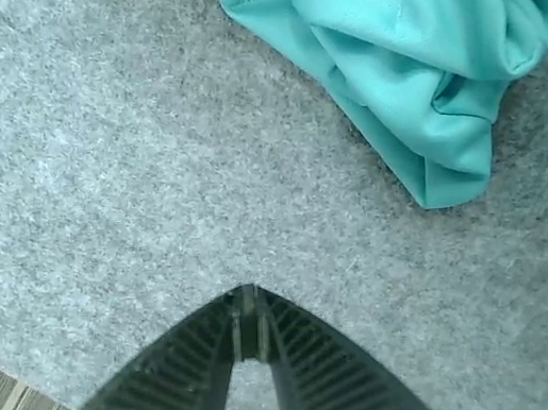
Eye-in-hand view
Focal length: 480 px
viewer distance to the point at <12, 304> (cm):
24
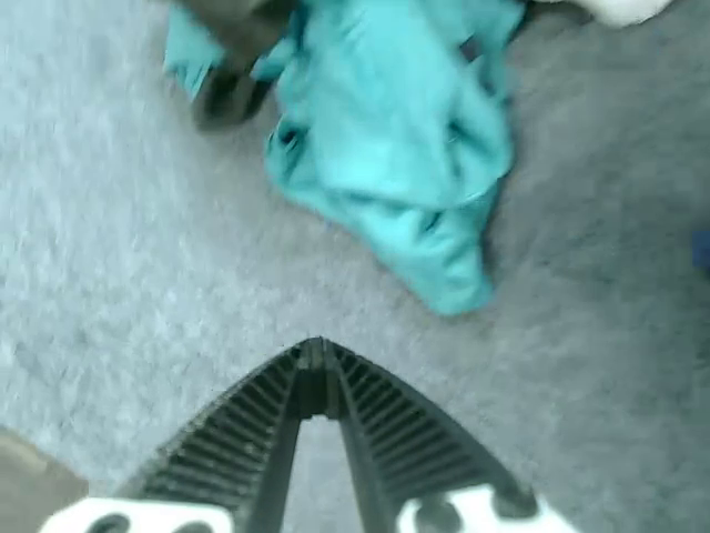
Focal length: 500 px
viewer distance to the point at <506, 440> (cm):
27
